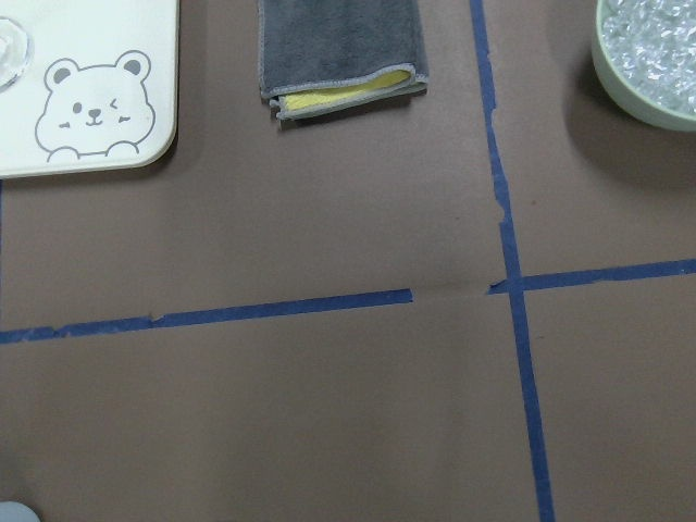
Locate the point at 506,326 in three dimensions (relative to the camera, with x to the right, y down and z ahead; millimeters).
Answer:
(109, 47, 348)

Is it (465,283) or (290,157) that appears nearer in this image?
(465,283)

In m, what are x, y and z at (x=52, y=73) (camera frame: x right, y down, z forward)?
(-0.248, -0.156, 0.419)

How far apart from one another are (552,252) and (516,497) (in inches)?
6.54

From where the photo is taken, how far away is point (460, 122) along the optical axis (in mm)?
376

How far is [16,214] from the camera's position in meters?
0.403

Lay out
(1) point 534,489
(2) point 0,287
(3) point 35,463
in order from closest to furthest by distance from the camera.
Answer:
(1) point 534,489 < (3) point 35,463 < (2) point 0,287

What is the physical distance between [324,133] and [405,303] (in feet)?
0.473

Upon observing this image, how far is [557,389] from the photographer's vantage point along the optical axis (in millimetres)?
338

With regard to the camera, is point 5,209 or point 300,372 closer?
point 300,372

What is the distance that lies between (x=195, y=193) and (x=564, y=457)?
32.4cm

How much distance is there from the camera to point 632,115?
14.28 inches

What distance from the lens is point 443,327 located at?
0.353 meters

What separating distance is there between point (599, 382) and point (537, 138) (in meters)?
0.176

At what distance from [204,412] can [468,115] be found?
0.291 meters

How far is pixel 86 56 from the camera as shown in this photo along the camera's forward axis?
418 mm

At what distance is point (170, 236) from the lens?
0.386m

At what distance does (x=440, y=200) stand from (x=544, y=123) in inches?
3.73

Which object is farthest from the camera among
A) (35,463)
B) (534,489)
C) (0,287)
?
(0,287)

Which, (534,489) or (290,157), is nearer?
(534,489)

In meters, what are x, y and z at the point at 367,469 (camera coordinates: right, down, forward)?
(0.012, 0.143, 0.343)

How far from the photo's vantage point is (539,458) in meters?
0.332

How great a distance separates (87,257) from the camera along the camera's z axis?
390 mm
